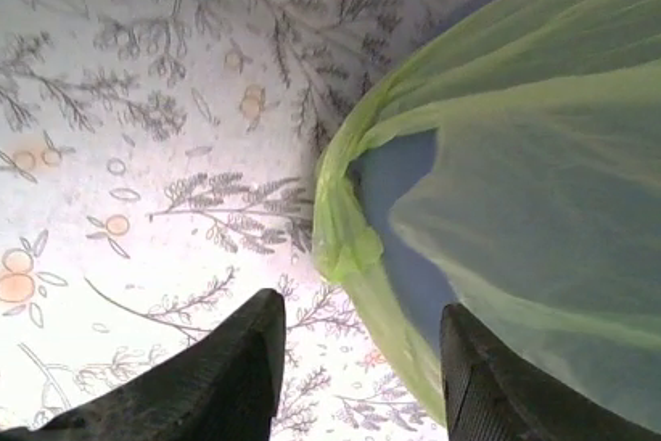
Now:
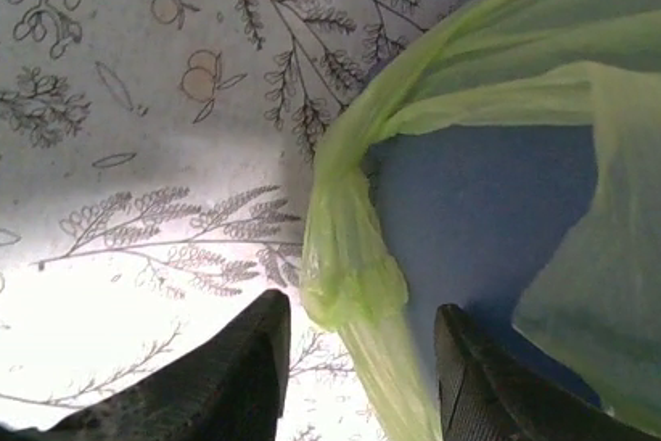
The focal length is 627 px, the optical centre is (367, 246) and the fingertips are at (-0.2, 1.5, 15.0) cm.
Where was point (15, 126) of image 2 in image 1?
[144, 125]
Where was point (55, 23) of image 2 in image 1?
[171, 66]
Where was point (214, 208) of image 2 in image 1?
[258, 189]
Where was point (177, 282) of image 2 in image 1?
[233, 239]
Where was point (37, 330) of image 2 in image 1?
[145, 262]
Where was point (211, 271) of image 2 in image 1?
[255, 234]
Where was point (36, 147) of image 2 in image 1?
[154, 139]
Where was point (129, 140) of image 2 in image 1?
[207, 139]
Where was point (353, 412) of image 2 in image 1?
[354, 362]
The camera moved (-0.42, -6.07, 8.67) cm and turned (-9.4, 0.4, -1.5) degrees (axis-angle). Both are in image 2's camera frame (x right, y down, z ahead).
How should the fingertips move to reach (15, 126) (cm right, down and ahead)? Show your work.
Same point in image 1: (144, 125)
Lens distortion: small
With the camera's turn undone = (144, 125) rotated by (9.4, -0.4, 1.5) degrees = (133, 7)
Parallax in y = 7 − 126 = -119 px
Pixels from centre = 7 − 246 = -239 px
Depth = (focal length × move down − pixels from centre × move ahead) / parallax = (627 × (-6.07) − (-239) × 8.67) / (-119) = (-3805.89 − (-2072.13)) / (-119) = -1733.76 / (-119) = 14.6 cm
Right of the camera = (x − centre x) × depth / focal length = (15 − 367) × 14.6 / 627 = -8.2 cm
Down from the camera = (y − centre y) × depth / focal length = (126 − 246) × 14.6 / 627 = -2.8 cm
Offset = (right, down, depth) − fingertips = (-8.2, -2.8, 14.6) − (-0.2, 1.5, 15.0) = (-8.0, -4.3, -0.4) cm
Would closing now pinch that exact spot? no
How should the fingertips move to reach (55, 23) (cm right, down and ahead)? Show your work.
Same point in image 1: (171, 66)
Lens distortion: small
With the camera's turn undone = (171, 66) rotated by (9.4, -0.4, 1.5) degrees = (160, -58)
Parallax in x = 160 − 55 = 105 px
Pixels from centre = 160 − 367 = -207 px
Depth = (focal length × move right − pixels from centre × move ahead) / parallax = (627 × (-0.42) − (-207) × 8.67) / 105 = (-263.34 − (-1794.69)) / 105 = 1531.35 / 105 = 14.6 cm
Right of the camera ≈ -7.4 cm
Down from the camera ≈ -5.3 cm
Offset = (right, down, depth) − fingertips = (-7.4, -5.3, 14.6) − (-0.2, 1.5, 15.0) = (-7.2, -6.8, -0.4) cm
Would closing now pinch that exact spot? no
